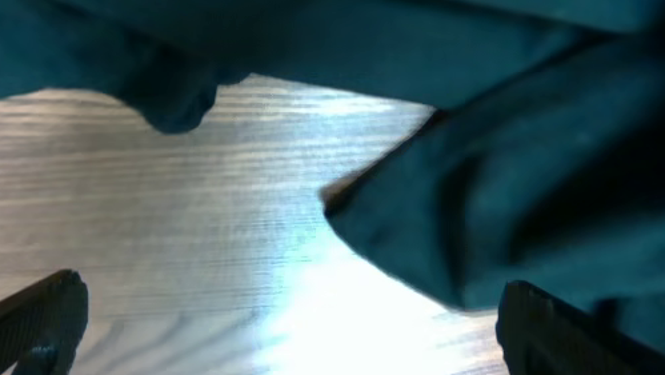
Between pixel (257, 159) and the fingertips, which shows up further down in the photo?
the fingertips
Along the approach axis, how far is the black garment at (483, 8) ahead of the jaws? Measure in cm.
7.4
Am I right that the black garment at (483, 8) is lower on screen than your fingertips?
no
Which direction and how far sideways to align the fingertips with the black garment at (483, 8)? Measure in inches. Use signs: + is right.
2.4
